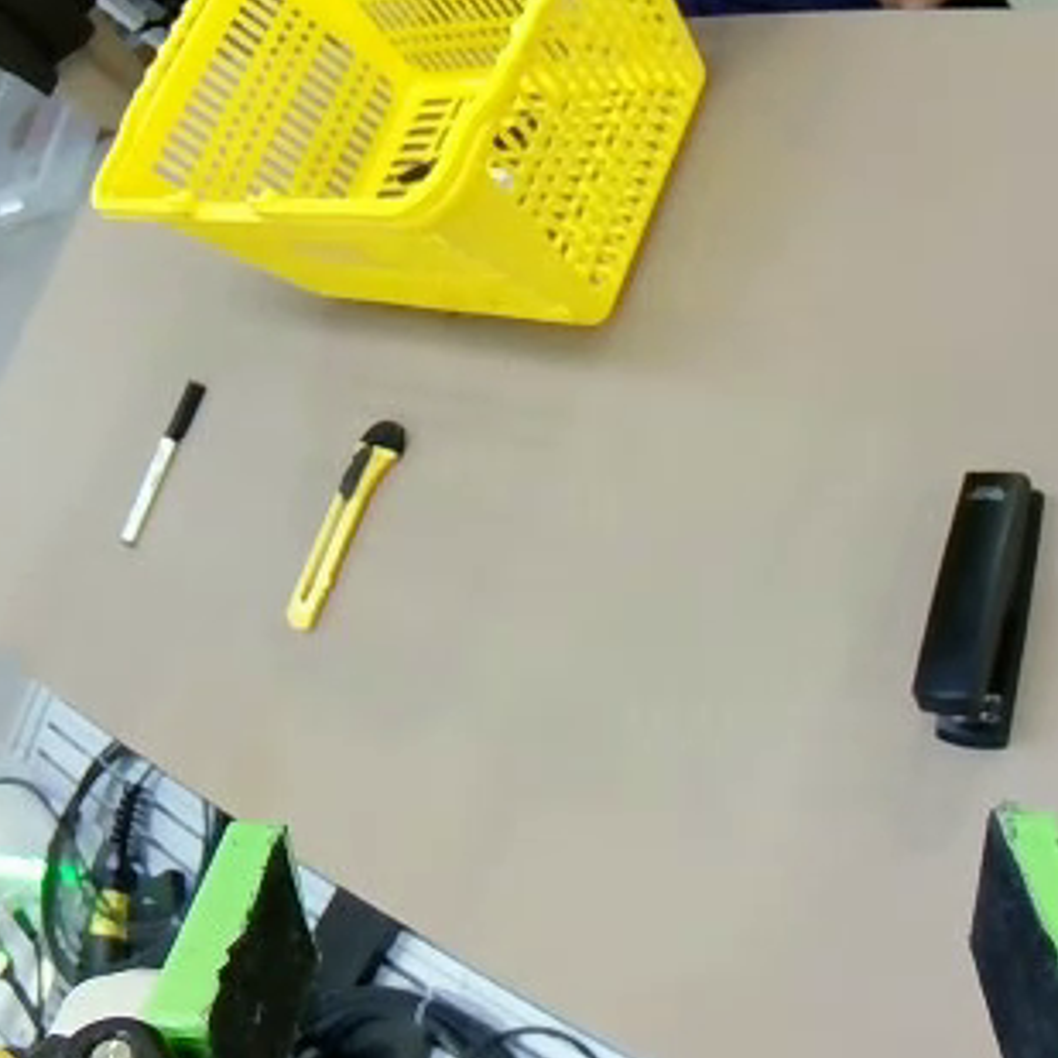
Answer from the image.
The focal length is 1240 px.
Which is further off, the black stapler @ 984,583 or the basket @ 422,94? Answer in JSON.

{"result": "basket"}

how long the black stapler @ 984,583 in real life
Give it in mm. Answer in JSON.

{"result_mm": 120}

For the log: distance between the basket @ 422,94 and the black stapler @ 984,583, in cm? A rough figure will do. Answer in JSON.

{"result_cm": 60}

